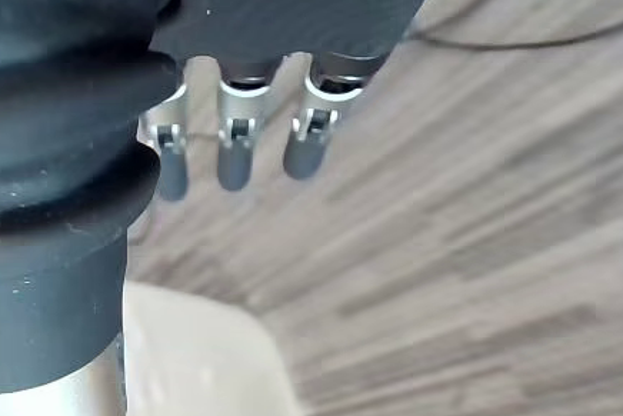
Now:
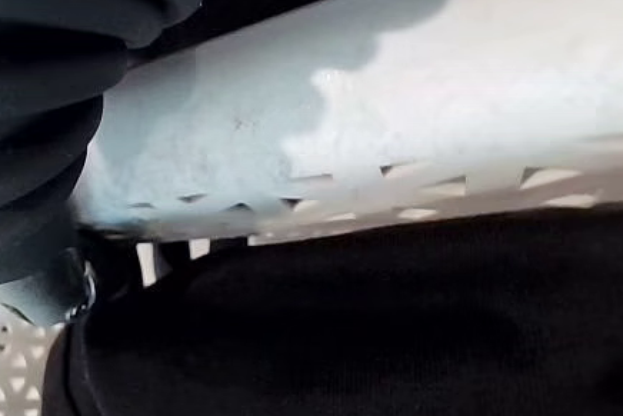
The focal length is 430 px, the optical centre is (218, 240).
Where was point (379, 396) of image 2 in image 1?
out of view
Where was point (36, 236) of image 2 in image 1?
on the gripper
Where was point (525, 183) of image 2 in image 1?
out of view
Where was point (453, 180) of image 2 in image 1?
out of view
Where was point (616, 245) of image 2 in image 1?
out of view
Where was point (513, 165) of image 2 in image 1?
out of view
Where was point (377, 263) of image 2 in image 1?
out of view
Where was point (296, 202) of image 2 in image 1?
out of view
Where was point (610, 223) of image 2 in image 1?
out of view
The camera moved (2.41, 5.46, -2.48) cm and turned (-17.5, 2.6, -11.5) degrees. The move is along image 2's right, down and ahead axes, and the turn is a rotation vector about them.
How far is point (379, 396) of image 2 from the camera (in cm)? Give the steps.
In image 1: out of view, so can't triangulate
Depth by eye: about 8.0 cm
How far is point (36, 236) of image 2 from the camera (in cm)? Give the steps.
In image 1: it moves with the camera, so can't triangulate
Depth by eye: about 7.6 cm
